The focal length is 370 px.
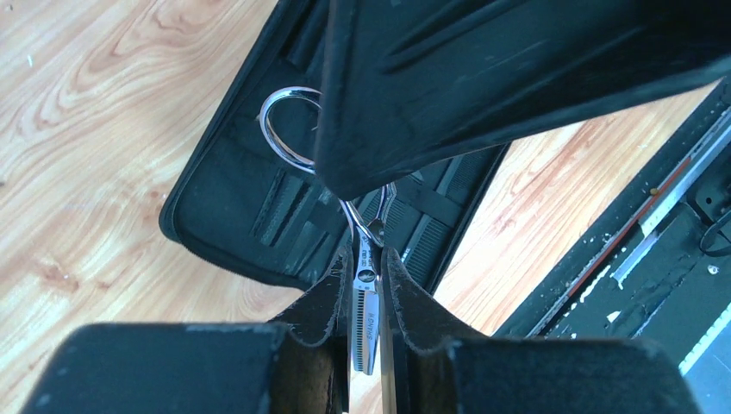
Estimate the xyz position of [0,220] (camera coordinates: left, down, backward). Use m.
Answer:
(0.270, 0.007, -0.268)

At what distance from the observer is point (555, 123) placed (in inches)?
2.63

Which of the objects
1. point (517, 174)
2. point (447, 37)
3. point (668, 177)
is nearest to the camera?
point (447, 37)

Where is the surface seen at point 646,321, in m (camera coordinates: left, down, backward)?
(-0.252, 0.102, -0.339)

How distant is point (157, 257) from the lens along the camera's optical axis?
11.15 inches

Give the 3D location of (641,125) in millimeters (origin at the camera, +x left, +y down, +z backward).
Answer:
(-248, -78, -339)

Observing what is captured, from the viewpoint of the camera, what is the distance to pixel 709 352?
34.8 centimetres

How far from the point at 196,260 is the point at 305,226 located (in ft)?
0.291

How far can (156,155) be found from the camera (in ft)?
0.926

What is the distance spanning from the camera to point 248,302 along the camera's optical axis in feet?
0.962

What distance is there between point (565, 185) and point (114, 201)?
37.0 centimetres

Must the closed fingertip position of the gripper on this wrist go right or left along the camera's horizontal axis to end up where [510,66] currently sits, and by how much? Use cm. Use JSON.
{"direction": "right", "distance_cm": 2.6}

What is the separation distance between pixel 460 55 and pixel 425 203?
23.6 cm

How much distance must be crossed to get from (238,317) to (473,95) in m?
0.276

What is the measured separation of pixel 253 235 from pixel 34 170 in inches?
6.66

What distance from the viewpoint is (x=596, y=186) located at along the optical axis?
0.333 m

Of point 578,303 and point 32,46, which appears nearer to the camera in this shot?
point 32,46

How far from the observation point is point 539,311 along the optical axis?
329 millimetres

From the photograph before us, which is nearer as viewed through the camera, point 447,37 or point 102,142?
point 447,37

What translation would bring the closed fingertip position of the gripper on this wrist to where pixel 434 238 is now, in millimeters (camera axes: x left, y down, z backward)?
(-52, 5, -154)

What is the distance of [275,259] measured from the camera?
280 millimetres

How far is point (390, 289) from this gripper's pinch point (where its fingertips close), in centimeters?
5.3

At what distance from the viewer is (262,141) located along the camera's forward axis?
0.252m

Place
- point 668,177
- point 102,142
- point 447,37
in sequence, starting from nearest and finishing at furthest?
point 447,37, point 102,142, point 668,177

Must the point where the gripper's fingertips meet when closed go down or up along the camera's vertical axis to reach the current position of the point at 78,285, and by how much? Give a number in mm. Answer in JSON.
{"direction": "down", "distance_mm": 38}

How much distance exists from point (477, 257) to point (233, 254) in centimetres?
19.7
